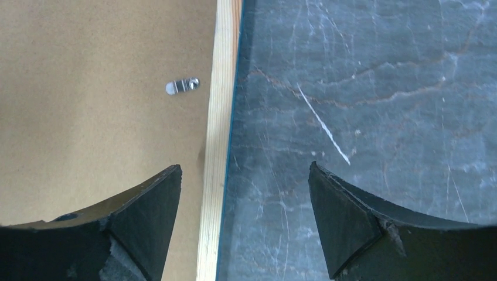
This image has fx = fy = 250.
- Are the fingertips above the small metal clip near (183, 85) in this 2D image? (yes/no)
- no
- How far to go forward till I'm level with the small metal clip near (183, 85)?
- 54 millimeters
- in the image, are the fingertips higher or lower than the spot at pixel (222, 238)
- higher
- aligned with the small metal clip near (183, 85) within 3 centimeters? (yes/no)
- no
